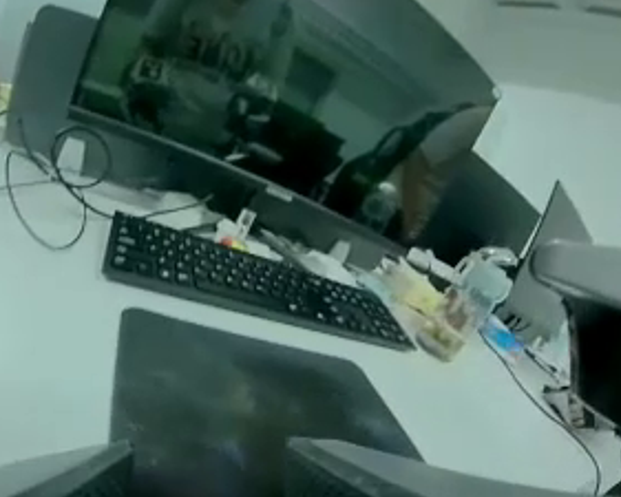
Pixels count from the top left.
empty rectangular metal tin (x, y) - not found
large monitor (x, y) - [283, 56]
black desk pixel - black desk not visible
